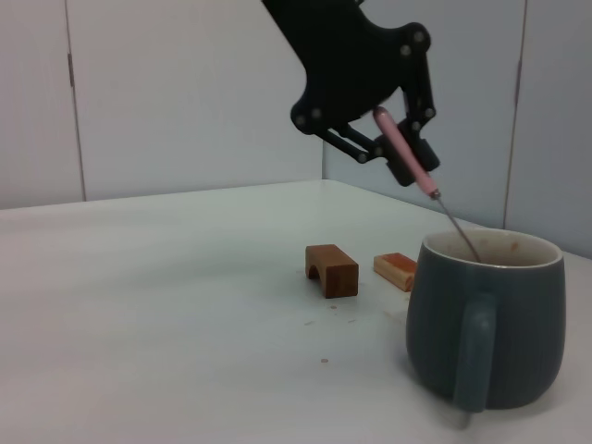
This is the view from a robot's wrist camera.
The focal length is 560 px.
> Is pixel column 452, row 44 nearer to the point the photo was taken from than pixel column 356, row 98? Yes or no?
no
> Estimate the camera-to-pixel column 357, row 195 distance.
About 89.5cm from the camera.
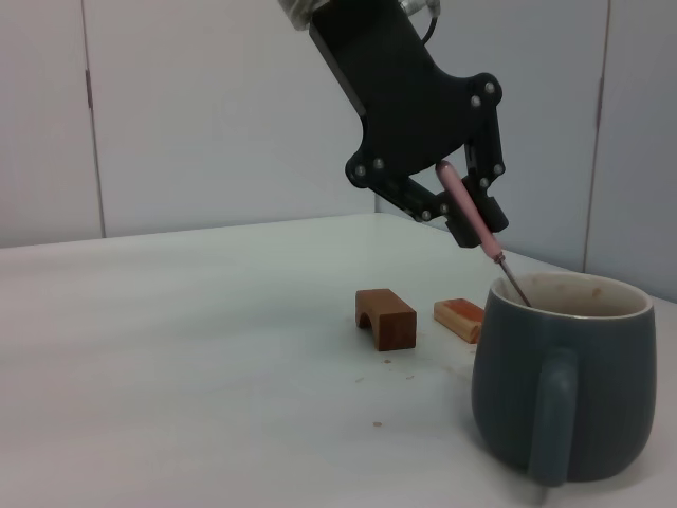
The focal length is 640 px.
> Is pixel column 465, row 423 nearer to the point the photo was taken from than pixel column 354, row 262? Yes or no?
yes
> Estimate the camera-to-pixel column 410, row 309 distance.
About 47.9cm from the camera.
